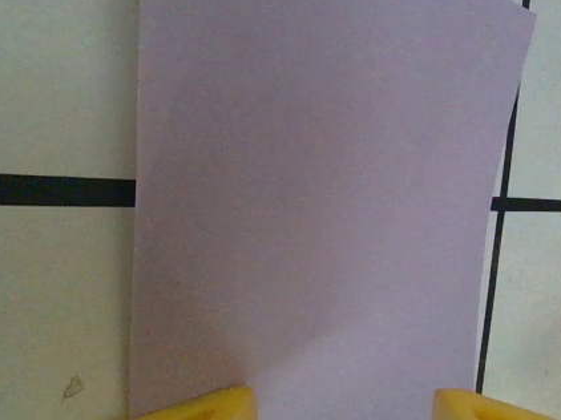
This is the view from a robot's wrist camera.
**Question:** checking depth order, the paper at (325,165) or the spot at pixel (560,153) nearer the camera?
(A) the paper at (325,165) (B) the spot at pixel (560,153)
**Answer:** A

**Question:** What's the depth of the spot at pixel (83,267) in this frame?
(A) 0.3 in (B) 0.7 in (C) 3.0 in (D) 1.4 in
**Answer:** C

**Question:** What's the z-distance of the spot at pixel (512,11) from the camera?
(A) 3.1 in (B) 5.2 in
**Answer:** B

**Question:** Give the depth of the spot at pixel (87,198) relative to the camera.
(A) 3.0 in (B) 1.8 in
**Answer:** A

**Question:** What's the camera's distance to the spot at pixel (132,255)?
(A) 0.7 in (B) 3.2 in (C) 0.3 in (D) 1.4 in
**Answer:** B

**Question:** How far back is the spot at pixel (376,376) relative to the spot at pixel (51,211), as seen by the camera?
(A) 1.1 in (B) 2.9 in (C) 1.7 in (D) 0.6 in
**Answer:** C

